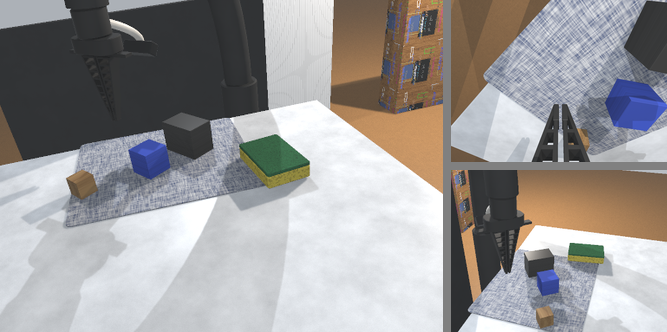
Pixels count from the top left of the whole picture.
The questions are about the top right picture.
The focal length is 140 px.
What distance is point [490, 7] from the camera at in millimeters?
roughly 717mm
What distance is the cube at [634, 105] from the camera at in millimeters?
roughly 153mm
What distance is point [591, 155] from the camera at in millimeters?
roughly 300mm
What distance is point [641, 112] from the camera at in millimeters?
roughly 159mm
What distance is point [510, 93] from the camera at in millimeters?
roughly 205mm
